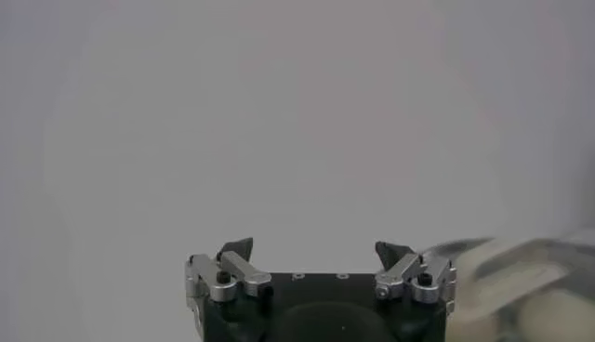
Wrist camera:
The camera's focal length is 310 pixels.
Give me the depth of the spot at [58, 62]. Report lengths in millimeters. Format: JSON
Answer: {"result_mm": 435}
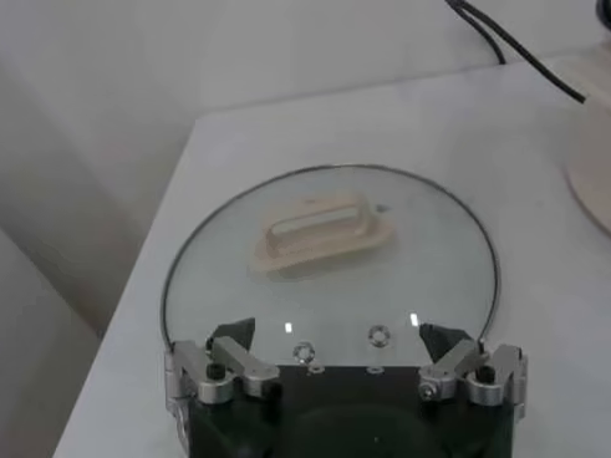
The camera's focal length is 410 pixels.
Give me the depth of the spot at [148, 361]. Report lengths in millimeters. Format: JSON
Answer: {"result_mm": 323}
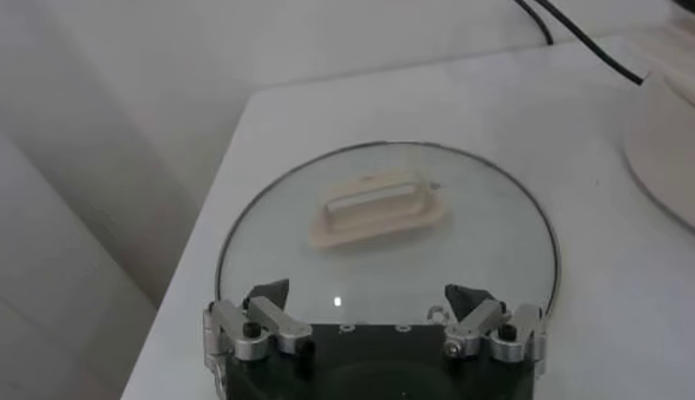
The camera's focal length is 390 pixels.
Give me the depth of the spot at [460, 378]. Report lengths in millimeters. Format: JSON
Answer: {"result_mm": 136}
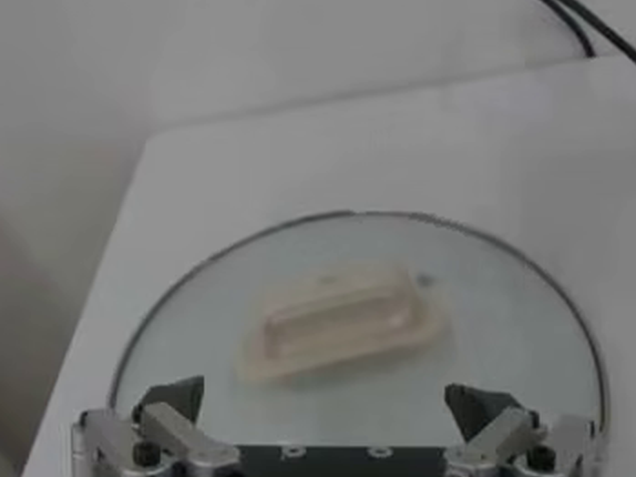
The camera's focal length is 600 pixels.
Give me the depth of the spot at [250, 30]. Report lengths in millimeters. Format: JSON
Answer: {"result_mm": 566}
